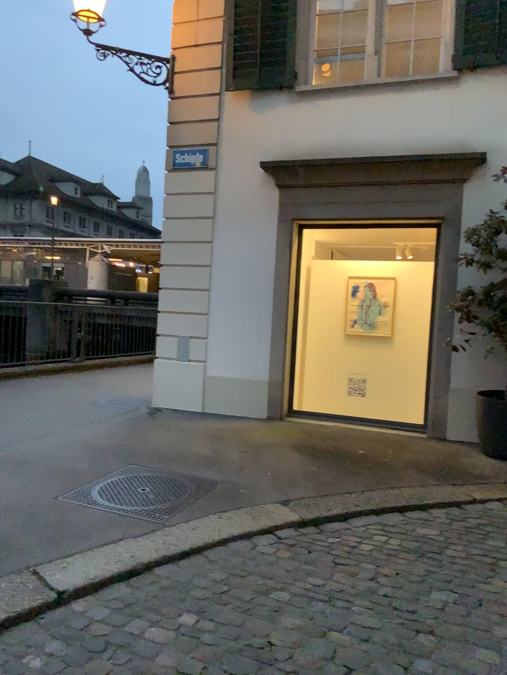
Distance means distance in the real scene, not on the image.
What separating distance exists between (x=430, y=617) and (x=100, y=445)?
306cm

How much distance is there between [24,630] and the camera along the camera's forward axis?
231 centimetres

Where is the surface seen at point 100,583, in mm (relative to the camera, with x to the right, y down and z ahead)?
(-717, 1192, 2639)

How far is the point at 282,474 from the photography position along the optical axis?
4.23 m

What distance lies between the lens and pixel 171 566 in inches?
111

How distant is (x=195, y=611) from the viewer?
2438mm

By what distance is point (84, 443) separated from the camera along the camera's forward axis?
4723 mm

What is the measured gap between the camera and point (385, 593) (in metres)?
2.61

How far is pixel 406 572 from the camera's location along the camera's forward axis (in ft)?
9.26

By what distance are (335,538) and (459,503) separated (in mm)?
1142

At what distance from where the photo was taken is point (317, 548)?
10.1ft

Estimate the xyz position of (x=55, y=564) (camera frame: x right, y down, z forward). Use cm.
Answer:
(-97, 116, 276)

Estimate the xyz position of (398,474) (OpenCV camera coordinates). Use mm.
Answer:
(1135, 1123, 4344)

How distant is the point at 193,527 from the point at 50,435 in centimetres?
216

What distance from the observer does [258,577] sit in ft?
8.96
